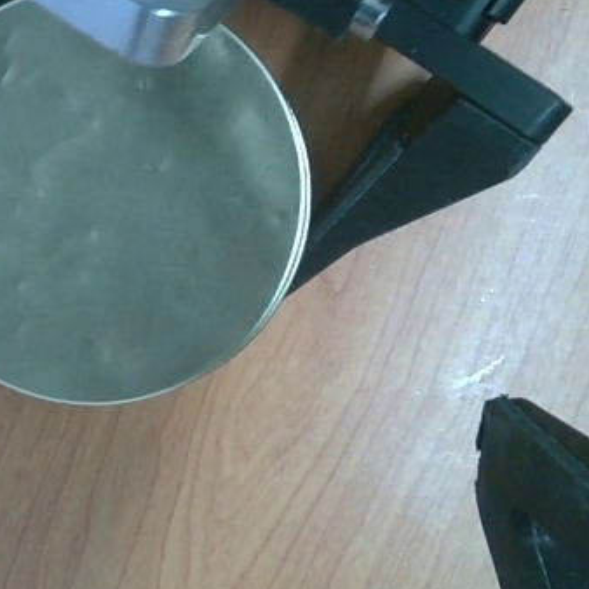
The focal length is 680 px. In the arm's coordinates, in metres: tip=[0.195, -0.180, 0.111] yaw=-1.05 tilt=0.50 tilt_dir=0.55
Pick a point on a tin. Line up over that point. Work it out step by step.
Tin: at (96, 218)
Spot straight below the gripper: (233, 339)
Gap right in the image ≈ -0.025 m
Gap up in the image ≈ 0.032 m
Image right, in the arm's axes = (cos(yaw), sin(yaw)) = (cos(-1.05), sin(-1.05)) = (0.498, -0.867)
Image up, in the arm's axes = (-sin(yaw), cos(yaw)) = (0.867, 0.498)
Move = gap right * image right + gap up * image up = -0.025 * (0.498, -0.867) + 0.032 * (0.867, 0.498) = (0.015, 0.038) m
Target = tip + move = (0.195, -0.180) + (0.015, 0.038) = (0.210, -0.142) m
Length of the move = sqrt(0.015^2 + 0.038^2) = 0.041 m
Lined up before the move (within 0.02 m)? 0.041 >= 0.02, so no
